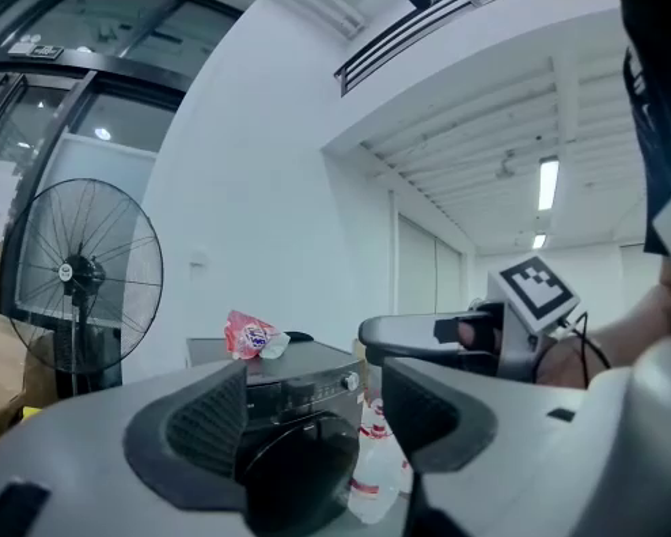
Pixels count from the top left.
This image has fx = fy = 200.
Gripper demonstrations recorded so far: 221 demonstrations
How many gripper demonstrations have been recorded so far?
So far, 221 demonstrations have been recorded.
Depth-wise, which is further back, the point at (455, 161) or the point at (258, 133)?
From the camera's viewpoint, the farther of the point at (455, 161) and the point at (258, 133) is the point at (455, 161).
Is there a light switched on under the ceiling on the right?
Yes, it's lit.
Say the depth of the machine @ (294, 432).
From the lens, the machine @ (294, 432) is about 0.49 metres away.
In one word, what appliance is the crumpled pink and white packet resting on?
Washer
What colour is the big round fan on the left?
The fan is black.
